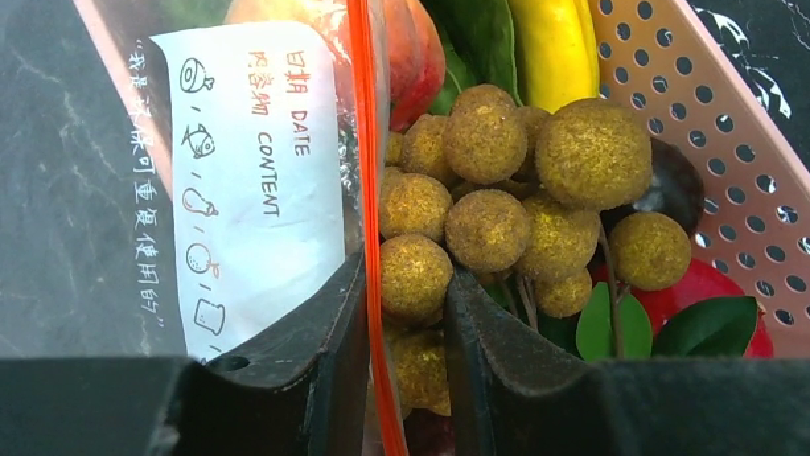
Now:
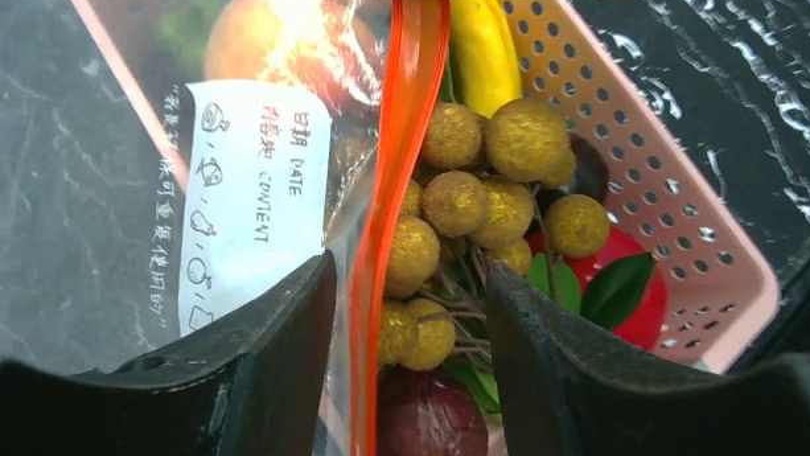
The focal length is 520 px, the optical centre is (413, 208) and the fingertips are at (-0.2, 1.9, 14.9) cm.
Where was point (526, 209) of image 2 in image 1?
[586, 238]
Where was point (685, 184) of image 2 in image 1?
[805, 214]
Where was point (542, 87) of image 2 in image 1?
[624, 80]
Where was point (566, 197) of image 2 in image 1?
[639, 215]
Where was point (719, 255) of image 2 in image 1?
out of view
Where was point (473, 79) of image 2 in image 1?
[541, 72]
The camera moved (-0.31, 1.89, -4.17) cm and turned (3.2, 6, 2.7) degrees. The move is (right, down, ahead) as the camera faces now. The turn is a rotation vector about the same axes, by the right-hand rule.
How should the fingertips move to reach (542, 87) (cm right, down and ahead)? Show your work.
Match in image 1: (624, 80)
Lens distortion: small
Corrected for the turn = (624, 80) rotated by (-3.2, -6, -2.7) degrees = (556, 106)
Disparity in y = 106 − 87 = 19 px
Pixels from centre = 106 − 208 = -102 px
Depth = (focal length × move down − pixels from centre × move ahead) ÷ disparity = (520 × 1.89 − (-102) × (-4.17)) ÷ 19 = (982.8 − 425.34) ÷ 19 = 557.46 ÷ 19 = 29.3 cm
Right of the camera = (x − centre x) × depth ÷ focal length = (542 − 413) × 29.3 ÷ 520 = 7.3 cm
Down from the camera = (y − centre y) × depth ÷ focal length = (87 − 208) × 29.3 ÷ 520 = -6.8 cm
From the fingertips = (right, down, depth) − fingertips = (7.3, -6.8, 29.3) − (-0.2, 1.9, 14.9) = (7.5, -8.7, 14.4) cm
Between the fingers? no
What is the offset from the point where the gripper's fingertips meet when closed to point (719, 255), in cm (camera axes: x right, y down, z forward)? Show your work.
Match in image 1: out of view, so can't triangulate
Depth by eye ≈ 26.2 cm
Right of the camera ≈ 15.6 cm
Down from the camera ≈ 2.4 cm
From the fingertips = (right, down, depth) − fingertips = (15.6, 2.4, 26.2) − (-0.2, 1.9, 14.9) = (15.8, 0.5, 11.3) cm
Between the fingers? no
